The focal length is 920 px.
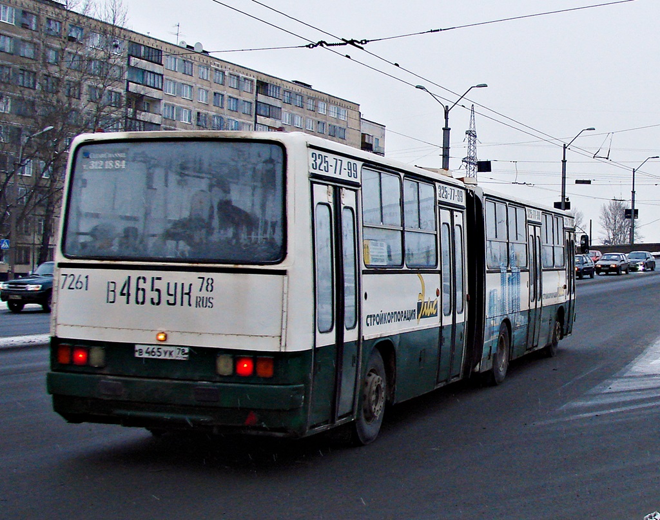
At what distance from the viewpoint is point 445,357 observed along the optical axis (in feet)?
33.4

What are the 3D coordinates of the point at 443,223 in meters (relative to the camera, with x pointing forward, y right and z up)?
(10.22, 1.26, 0.40)

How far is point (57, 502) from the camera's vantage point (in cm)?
589

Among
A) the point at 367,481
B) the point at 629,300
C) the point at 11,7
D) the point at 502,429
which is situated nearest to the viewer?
the point at 367,481

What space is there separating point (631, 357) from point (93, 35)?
45447 millimetres

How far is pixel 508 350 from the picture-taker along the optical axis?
1310cm

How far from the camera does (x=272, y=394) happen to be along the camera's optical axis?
655cm

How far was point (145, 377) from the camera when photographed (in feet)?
22.5

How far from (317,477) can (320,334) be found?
3.50 feet

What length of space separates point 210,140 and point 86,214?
1.20 m

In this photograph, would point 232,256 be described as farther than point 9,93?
No

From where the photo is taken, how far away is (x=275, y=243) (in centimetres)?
677

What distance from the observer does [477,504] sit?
6184 mm

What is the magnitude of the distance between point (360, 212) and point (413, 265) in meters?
1.48

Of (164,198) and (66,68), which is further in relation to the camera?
(66,68)

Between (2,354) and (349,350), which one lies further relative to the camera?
(2,354)

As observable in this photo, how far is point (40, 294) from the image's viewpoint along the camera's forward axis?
2734 centimetres

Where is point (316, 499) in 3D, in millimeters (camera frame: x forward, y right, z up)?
(6199, -93, -1612)

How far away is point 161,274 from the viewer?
6.94 metres

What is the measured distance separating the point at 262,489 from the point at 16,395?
16.8ft

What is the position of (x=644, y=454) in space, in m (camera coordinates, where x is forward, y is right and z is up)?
(7.96, 2.72, -1.68)

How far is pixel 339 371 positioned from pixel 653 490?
2.49 m

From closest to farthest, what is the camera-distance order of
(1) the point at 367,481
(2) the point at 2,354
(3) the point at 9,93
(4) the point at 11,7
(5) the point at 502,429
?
(1) the point at 367,481 < (5) the point at 502,429 < (2) the point at 2,354 < (3) the point at 9,93 < (4) the point at 11,7
